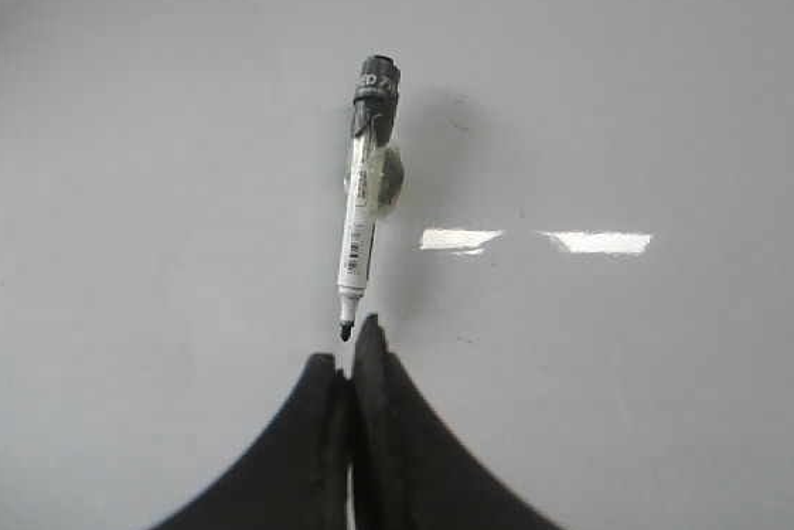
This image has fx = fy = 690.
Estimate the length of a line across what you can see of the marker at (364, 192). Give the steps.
Actual size ≈ 13.3 cm
Edges: (349, 338), (380, 55)
Apparent size = √((380 − 349)² + (338 − 55)²) = 285 px
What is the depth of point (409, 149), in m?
0.361
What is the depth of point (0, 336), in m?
0.355
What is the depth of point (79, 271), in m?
0.358
